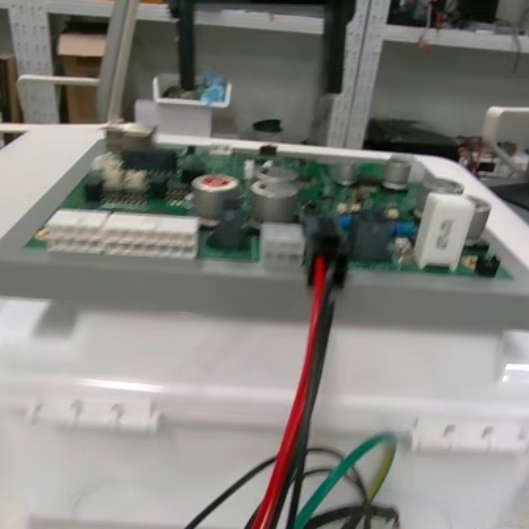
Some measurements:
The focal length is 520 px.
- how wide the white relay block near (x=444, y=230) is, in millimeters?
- roughly 15 mm
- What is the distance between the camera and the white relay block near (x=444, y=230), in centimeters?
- The white relay block near (x=444, y=230) sits about 17.5 cm away.
